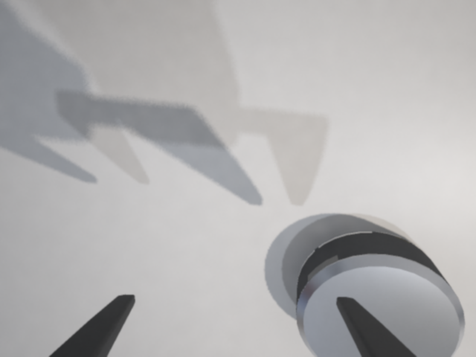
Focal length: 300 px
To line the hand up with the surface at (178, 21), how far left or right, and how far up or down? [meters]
Pointing the fingers straight at the surface at (178, 21) calls for a shift of 0.033 m left and 0.128 m up.
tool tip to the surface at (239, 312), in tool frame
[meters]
The TCP reaches the surface at (239, 312) after a tool-frame translation of 0.002 m right, 0.066 m down and 0.081 m forward.
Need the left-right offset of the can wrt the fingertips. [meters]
Relative to the jaws, the side-to-side position of the can is 0.074 m right.
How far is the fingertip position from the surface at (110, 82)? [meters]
The surface at (110, 82) sits 0.150 m from the gripper's fingertips.
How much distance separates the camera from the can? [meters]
Looking through the camera, the can is about 0.150 m away.
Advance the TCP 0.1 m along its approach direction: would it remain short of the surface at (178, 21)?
No
